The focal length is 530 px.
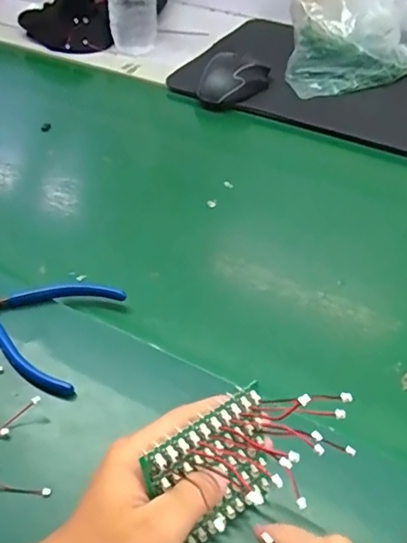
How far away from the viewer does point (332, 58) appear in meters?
0.756

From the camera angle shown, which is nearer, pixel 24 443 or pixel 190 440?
pixel 190 440

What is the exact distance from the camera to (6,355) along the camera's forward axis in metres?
0.421

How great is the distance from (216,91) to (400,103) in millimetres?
251

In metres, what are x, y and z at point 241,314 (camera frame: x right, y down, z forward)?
(0.045, 0.051, 0.634)

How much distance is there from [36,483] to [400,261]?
44.7cm

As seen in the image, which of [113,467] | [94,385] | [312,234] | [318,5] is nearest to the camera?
[113,467]

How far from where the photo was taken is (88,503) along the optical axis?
27.1 centimetres

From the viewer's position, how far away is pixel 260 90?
0.756m

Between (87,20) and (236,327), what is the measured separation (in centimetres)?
55.8

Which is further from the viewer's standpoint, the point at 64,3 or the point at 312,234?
the point at 64,3

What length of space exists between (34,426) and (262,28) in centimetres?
79.6

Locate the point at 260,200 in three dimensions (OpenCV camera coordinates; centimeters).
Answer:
(6.4, -7.9, 60.3)

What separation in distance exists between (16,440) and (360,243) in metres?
0.418

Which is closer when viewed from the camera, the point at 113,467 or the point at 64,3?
the point at 113,467

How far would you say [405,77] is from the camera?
789 millimetres

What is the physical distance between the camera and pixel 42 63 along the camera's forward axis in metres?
0.878

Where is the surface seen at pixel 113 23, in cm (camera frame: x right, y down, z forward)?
(-14.2, -38.7, 84.9)

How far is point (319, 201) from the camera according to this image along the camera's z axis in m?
0.603

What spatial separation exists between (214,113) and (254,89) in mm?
72

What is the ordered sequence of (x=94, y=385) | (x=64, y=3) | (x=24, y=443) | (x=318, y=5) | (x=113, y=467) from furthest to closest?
(x=64, y=3) → (x=318, y=5) → (x=94, y=385) → (x=24, y=443) → (x=113, y=467)

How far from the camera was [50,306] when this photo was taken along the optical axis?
459mm

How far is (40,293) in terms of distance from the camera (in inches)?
18.02
